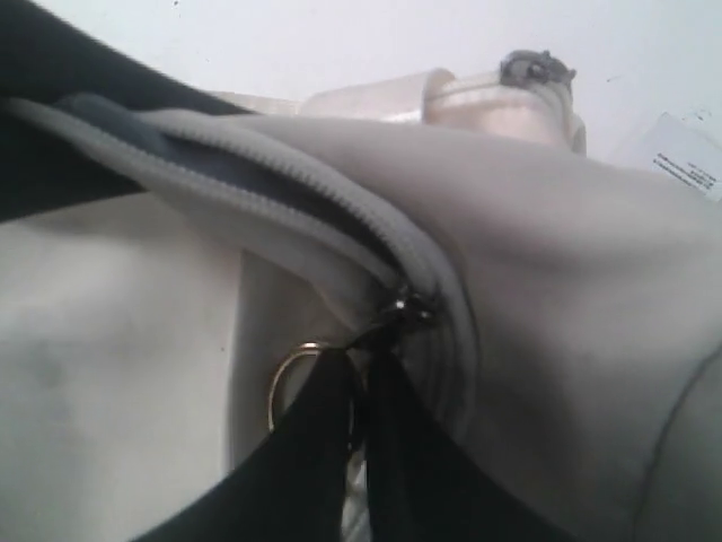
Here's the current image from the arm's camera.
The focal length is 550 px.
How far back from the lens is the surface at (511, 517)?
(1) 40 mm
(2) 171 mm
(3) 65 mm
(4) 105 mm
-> 3
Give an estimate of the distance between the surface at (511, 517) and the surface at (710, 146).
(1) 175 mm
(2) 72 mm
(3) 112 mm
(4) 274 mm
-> 4
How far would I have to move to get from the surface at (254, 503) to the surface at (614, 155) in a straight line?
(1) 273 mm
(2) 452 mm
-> 1
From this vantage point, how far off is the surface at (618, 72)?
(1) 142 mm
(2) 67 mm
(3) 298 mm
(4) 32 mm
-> 3
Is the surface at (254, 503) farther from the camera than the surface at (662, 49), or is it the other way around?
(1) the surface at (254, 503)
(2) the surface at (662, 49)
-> 2
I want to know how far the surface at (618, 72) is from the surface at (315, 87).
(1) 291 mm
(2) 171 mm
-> 2
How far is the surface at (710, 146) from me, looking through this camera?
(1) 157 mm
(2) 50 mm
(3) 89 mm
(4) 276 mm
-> 4
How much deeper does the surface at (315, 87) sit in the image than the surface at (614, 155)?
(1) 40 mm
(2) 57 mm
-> 2
